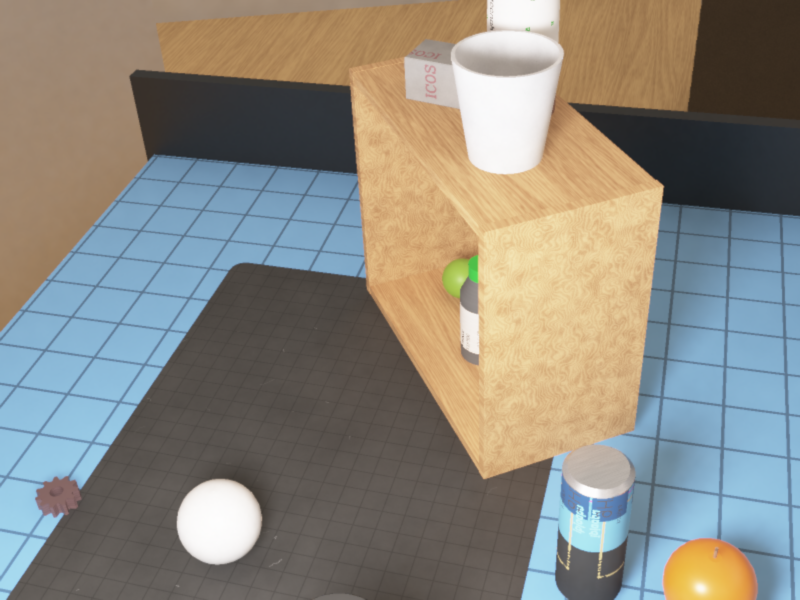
The vector from the cup at [506, 102] to the ball at [219, 521] has a length of 39.8 cm.
Straight-line distance, the gear at [58, 496] to the can at [593, 522]: 47.2 cm.
The camera sees the can at [593, 522] at a depth of 78.1 cm.
Measured in 3D, the distance from the spot at [751, 307] to the spot at [693, 546] is 39.7 cm.
